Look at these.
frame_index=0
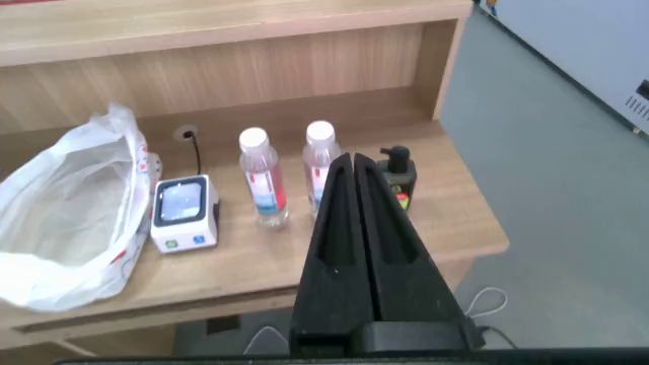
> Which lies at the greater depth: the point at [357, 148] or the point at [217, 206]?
point at [357, 148]
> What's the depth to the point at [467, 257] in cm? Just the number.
55.3
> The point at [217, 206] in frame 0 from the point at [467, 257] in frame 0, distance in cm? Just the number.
44.3
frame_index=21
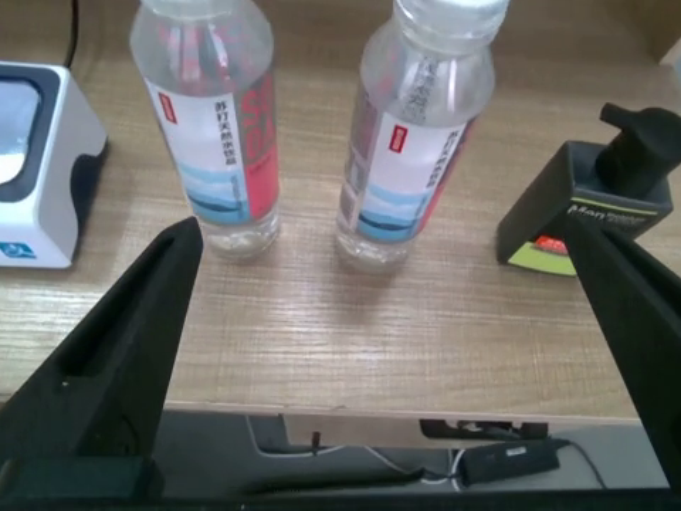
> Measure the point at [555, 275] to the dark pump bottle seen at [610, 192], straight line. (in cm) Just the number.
10.3
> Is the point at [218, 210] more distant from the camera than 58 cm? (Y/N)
N
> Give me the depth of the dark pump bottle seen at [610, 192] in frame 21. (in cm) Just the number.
24.7
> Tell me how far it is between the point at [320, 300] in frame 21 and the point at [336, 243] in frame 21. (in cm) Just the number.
4.2
